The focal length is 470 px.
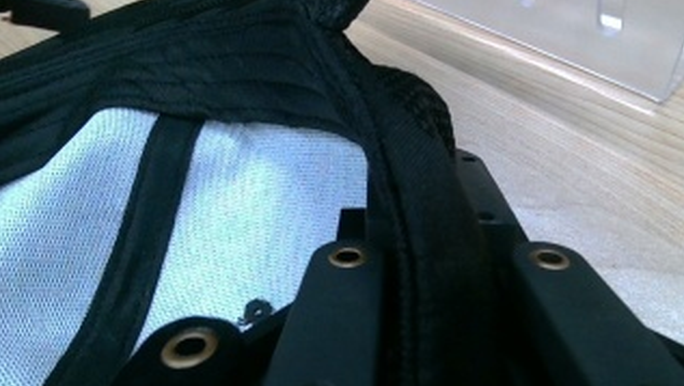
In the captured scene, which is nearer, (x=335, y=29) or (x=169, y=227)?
(x=335, y=29)

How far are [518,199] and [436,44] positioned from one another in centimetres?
10.1

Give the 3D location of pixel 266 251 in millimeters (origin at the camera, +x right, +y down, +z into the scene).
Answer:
(-28, 22, 185)

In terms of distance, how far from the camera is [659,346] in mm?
54

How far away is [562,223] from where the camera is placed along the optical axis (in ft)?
0.56

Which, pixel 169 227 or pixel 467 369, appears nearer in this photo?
pixel 467 369

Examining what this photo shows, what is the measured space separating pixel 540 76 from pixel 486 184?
13.6cm

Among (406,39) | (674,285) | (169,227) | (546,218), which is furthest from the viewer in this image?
(406,39)

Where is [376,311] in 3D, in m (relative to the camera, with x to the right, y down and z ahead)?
(0.005, 0.016, 0.064)

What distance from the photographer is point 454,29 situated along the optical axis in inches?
9.42

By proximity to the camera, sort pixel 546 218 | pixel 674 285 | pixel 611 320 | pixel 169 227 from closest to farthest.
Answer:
pixel 611 320, pixel 674 285, pixel 546 218, pixel 169 227

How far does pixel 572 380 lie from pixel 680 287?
0.13 m

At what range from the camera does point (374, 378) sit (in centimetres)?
5.3

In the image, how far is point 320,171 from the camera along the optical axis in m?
0.19

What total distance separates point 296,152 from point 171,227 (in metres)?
0.06

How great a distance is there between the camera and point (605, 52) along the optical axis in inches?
7.24

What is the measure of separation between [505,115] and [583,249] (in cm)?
6.9

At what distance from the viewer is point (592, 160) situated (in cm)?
17.9

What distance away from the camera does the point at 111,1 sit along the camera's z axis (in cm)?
36.1

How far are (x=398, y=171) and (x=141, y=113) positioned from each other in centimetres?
16.1

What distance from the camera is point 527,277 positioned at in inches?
2.72

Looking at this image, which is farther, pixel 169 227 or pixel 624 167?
pixel 169 227

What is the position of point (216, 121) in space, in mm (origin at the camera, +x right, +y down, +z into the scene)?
(-53, -31, 206)
